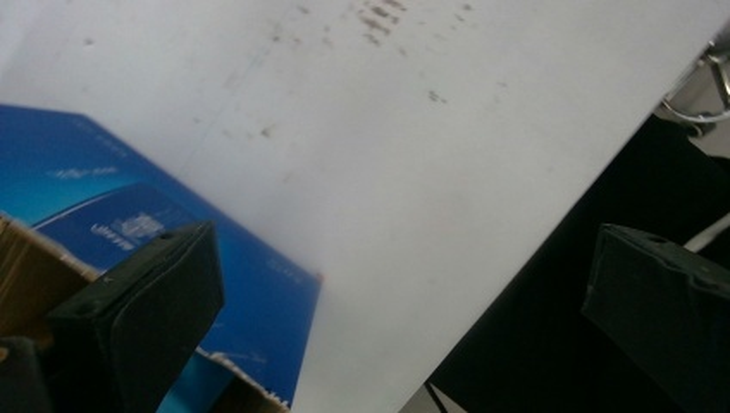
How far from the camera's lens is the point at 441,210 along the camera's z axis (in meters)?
0.334

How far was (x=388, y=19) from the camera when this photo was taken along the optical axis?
0.305 m

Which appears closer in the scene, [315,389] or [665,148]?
[315,389]

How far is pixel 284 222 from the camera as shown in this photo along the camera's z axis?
1.082ft

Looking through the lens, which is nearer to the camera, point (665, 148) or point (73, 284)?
point (73, 284)

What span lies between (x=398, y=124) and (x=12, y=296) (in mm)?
273

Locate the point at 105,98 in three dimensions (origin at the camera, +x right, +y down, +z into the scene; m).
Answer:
(-0.215, -0.089, 0.306)

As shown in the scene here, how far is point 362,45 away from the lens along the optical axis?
12.10 inches

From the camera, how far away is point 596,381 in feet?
1.344

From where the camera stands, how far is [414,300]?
1.144ft

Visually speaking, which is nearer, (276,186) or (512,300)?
(276,186)

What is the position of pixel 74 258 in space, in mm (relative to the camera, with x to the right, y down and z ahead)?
(-129, 23, 164)

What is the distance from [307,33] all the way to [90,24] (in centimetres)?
17.3

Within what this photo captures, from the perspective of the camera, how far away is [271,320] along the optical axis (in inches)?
9.06

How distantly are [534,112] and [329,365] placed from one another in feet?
0.975

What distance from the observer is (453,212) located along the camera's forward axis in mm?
335

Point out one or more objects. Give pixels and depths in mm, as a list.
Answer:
- blue box (129, 198): 240 mm

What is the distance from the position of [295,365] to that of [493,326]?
11.19 inches
